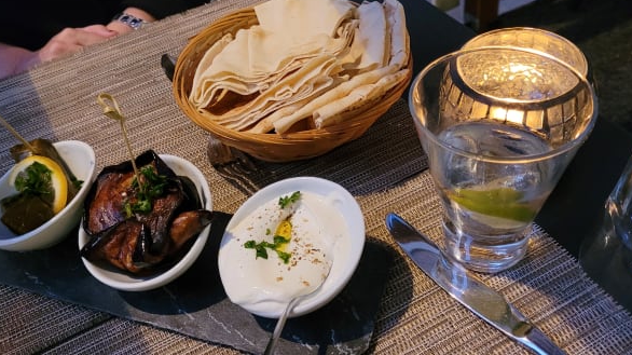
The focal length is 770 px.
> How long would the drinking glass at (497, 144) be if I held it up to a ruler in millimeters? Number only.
124
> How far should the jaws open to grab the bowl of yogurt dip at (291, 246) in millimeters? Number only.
90
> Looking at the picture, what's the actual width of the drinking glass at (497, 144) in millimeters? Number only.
87
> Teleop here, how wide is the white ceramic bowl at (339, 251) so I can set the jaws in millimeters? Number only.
87
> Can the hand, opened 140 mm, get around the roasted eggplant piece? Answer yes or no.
yes
